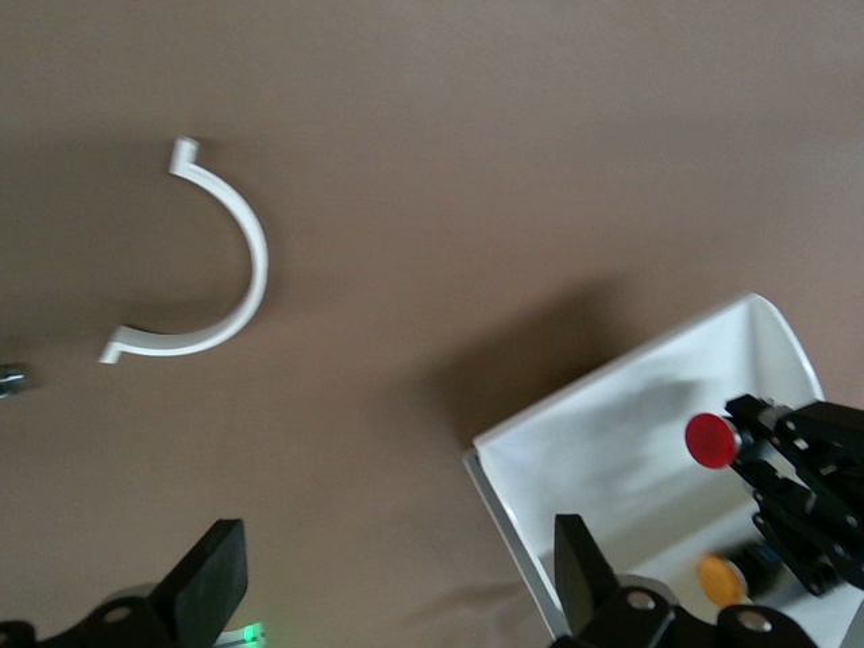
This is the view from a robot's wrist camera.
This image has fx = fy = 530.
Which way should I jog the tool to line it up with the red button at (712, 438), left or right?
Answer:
right
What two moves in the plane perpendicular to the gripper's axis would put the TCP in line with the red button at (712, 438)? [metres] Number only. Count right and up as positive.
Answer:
0.221, -0.041
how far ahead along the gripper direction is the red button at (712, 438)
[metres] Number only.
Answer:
0.232
